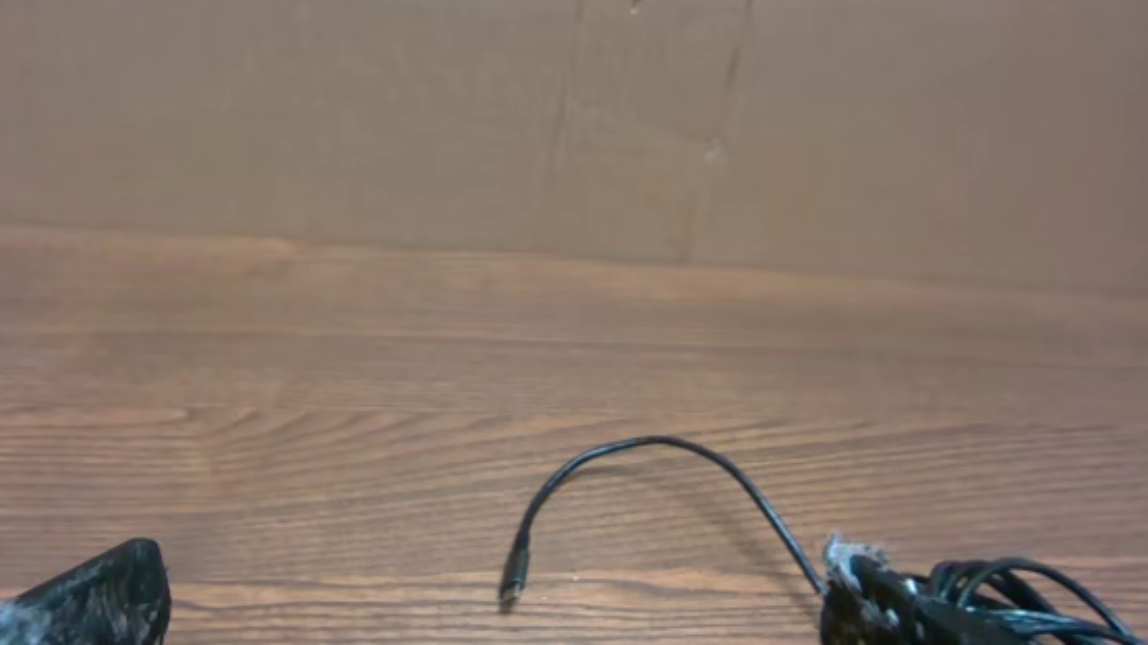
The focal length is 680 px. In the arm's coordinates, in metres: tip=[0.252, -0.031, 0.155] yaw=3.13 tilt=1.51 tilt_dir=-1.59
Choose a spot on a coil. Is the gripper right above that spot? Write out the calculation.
Coil: at (1022, 587)
Spot straight below the gripper: below the picture
Offset right in the picture ~ 0.250 m
Offset up in the picture ~ 0.140 m
Picture right, in the arm's axes = (cos(yaw), sin(yaw)) = (cos(3.13), sin(3.13)) = (-1.000, 0.012)
Picture up, in the arm's axes = (-sin(yaw), cos(yaw)) = (-0.012, -1.000)
Move = offset right * picture right + offset up * picture up = 0.250 * (-1.000, 0.012) + 0.140 * (-0.012, -1.000) = (-0.252, -0.137) m
New position = tip + move = (0.252, -0.031) + (-0.252, -0.137) = (0.000, -0.168) m
Distance to move = sqrt((-0.252)**2 + (-0.137)**2) = 0.287 m
Lined up (within 0.02 m)? 0.287 >= 0.02, so no
